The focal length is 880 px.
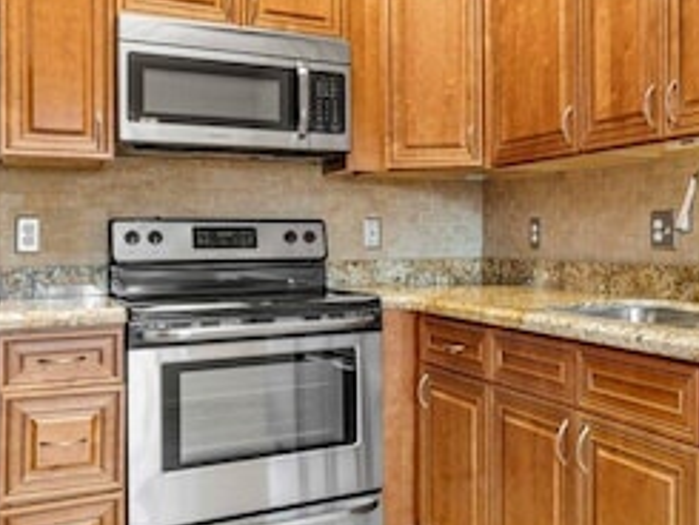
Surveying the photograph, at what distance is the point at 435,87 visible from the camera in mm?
3102

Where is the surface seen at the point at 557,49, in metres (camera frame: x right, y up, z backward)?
(0.65, 0.66, -2.63)

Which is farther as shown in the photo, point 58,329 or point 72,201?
point 72,201

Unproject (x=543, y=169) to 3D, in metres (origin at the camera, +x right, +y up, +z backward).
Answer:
(0.70, 0.33, -3.04)

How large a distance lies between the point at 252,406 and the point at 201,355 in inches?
8.7

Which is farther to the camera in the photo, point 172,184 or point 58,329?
point 172,184

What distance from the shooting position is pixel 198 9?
2980mm

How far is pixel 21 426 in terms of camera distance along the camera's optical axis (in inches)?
101

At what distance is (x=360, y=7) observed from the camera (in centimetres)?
316

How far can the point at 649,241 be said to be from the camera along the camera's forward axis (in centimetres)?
269

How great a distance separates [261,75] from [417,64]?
55cm

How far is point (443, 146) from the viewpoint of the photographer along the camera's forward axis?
10.2 ft

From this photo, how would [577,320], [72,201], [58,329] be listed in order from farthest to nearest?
1. [72,201]
2. [58,329]
3. [577,320]

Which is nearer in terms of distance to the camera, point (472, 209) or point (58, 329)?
point (58, 329)

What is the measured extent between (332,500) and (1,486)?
2.94ft

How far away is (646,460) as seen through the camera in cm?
177

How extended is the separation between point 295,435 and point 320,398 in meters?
0.13

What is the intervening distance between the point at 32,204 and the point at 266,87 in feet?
2.79

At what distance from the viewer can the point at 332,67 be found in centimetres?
307

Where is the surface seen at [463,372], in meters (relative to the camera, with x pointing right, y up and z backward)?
(0.35, -0.33, -2.59)

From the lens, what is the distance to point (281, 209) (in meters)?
3.39

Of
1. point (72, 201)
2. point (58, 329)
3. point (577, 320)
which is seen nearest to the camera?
point (577, 320)

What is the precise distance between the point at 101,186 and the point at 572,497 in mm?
1948
